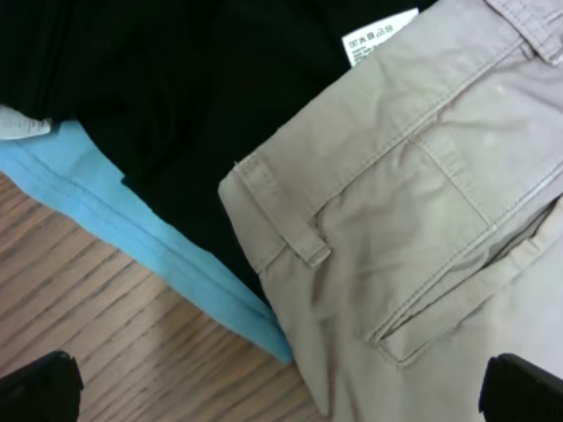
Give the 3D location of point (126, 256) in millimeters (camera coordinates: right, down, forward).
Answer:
(-77, 23, 216)

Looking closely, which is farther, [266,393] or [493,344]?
[266,393]

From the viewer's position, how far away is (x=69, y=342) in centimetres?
21.0

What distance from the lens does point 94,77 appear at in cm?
17.7

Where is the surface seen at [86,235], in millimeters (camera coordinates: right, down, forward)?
(-97, 12, 215)

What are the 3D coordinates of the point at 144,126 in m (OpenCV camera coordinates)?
(-0.060, -0.037, 0.190)

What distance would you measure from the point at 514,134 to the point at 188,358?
18.3cm

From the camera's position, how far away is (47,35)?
0.570 feet

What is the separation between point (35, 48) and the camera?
0.576 feet

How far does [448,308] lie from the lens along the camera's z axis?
0.188 metres

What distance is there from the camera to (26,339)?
8.17 inches

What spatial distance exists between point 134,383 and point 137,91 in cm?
13.9

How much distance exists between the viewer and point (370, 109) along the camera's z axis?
0.189 meters

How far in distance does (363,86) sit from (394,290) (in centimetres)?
8.9

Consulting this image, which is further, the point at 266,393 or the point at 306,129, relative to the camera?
the point at 266,393

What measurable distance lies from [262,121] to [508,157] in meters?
0.109

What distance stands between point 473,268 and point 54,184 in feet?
0.649

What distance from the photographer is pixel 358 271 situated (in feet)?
0.614

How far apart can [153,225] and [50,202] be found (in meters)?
0.050

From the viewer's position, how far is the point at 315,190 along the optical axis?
188 mm
